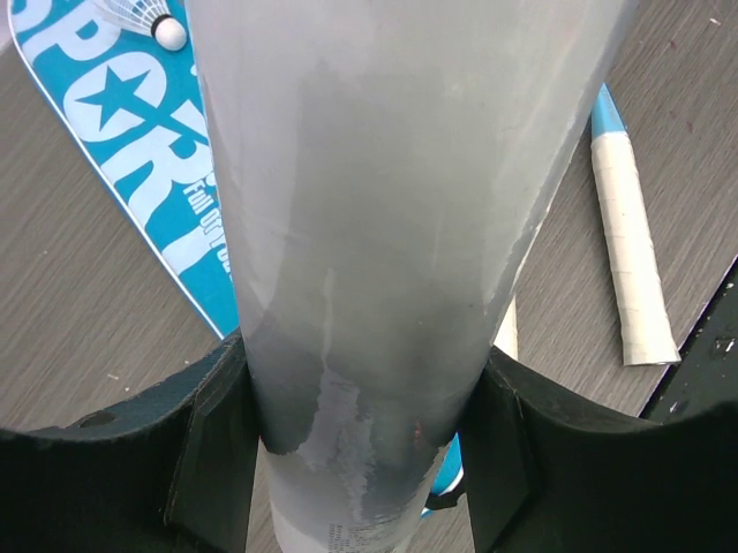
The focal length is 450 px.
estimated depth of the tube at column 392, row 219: 2.5 inches
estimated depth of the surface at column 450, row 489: 10.8 inches
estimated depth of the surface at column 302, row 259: 2.8 inches
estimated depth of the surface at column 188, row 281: 13.7 inches
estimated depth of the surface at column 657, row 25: 13.9 inches
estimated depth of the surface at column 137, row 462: 2.4 inches
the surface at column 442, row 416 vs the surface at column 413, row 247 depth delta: 1.5 inches
